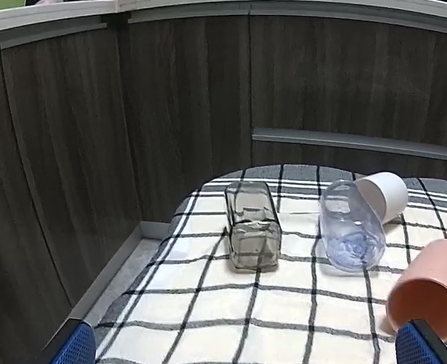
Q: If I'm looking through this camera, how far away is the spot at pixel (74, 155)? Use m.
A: That's 0.847 m.
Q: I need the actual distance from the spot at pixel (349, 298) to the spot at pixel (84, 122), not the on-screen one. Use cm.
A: I get 76.9 cm.
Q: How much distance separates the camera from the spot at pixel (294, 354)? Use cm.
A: About 28.5 cm.
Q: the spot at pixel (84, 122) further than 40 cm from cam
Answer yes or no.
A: Yes.
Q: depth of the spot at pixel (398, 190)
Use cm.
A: About 44.0 cm.
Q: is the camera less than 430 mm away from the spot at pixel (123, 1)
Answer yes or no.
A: No.
